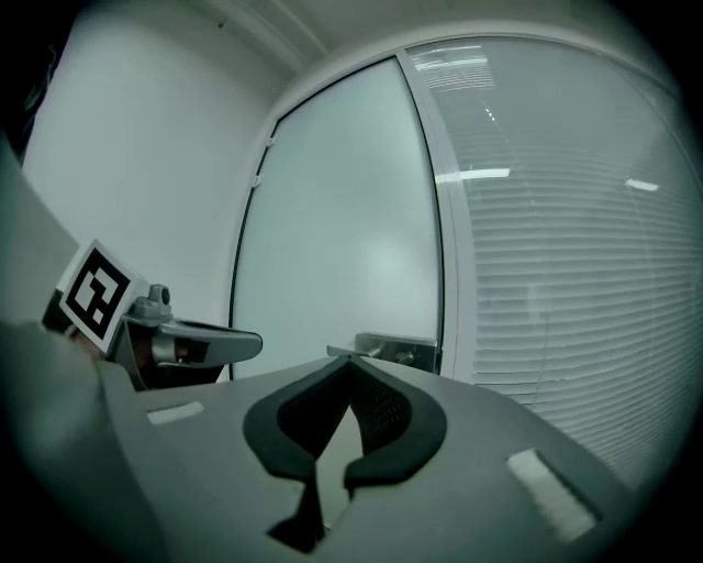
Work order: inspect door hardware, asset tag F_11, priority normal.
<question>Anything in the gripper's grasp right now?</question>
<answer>No, the gripper doesn't appear to be holding anything.</answer>
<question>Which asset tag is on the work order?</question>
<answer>F_11</answer>
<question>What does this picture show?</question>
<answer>A fisheye view over a grey gripper with a black-and-white square marker at left, facing a frosted glass door with a white wall on one side and a glass panel with blinds on the other.</answer>
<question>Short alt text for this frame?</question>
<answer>Wrist view facing a frosted glass door</answer>
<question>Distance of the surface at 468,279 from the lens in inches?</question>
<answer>Roughly 9.7 in</answer>
